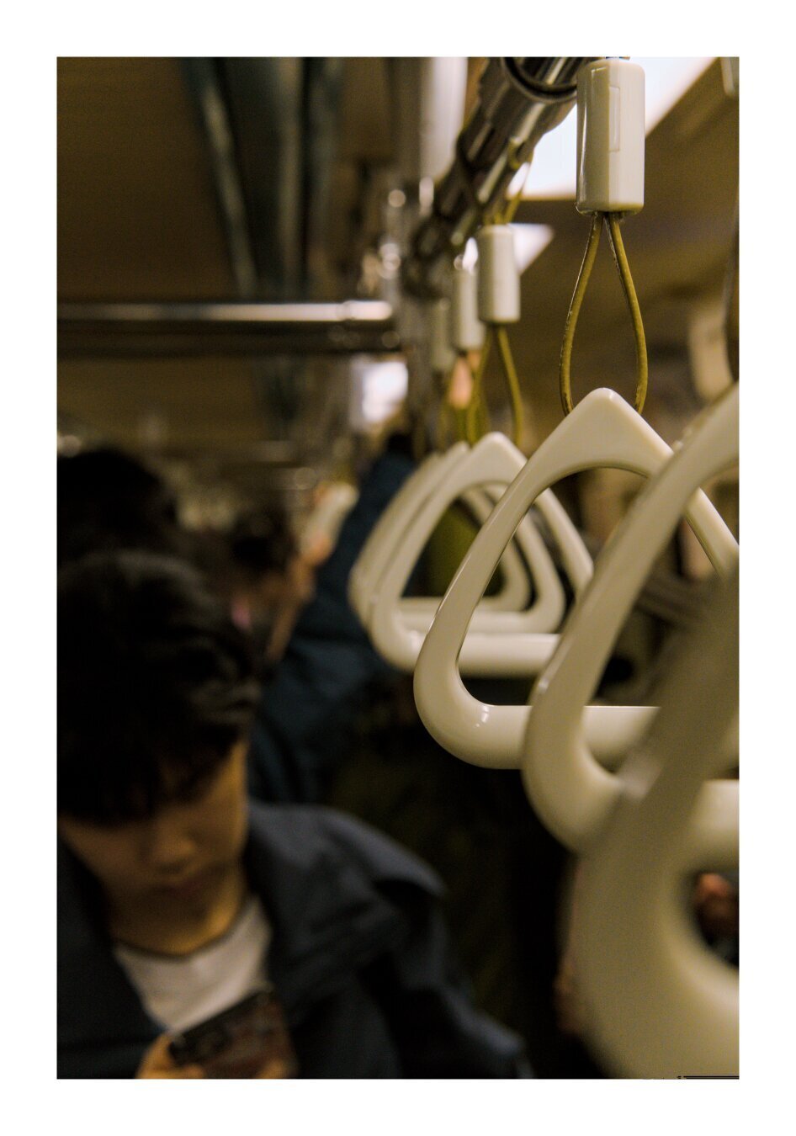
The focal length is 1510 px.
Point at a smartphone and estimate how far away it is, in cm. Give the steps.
Pixel: (240, 1039)
Edges: (169, 1051), (288, 1032)
Apparent size = sqrt((288 - 169)^2 + (1051 - 1032)^2) = 121 px
Actual size: about 11.2 cm
Depth = focal length * actual size / apparent size = 1510 * 11.2 / 121 = 139.8 cm
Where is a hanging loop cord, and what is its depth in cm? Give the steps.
Pixel: (579, 301)
Edges: (570, 412), (607, 214)
Apparent size = sqrt((607 - 570)^2 + (412 - 214)^2) = 201 px
Actual size: about 8.9 cm
Depth = focal length * actual size / apparent size = 1510 * 8.9 / 201 = 66.9 cm
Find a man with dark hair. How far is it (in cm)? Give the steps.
Pixel: (226, 861)
Edges: (62, 570), (371, 1074)
Apparent size = sqrt((371 - 62)^2 + (1074 - 570)^2) = 591 px
Actual size: about 54.1 cm
Depth = focal length * actual size / apparent size = 1510 * 54.1 / 591 = 138.2 cm
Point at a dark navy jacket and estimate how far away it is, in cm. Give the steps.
Pixel: (317, 963)
Edges: (58, 956), (457, 973)
Apparent size = sqrt((457 - 58)^2 + (973 - 956)^2) = 399 px
Actual size: about 40.1 cm
Depth = focal length * actual size / apparent size = 1510 * 40.1 / 399 = 151.8 cm
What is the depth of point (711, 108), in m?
1.130
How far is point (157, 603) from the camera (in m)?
1.296
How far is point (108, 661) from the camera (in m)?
1.257
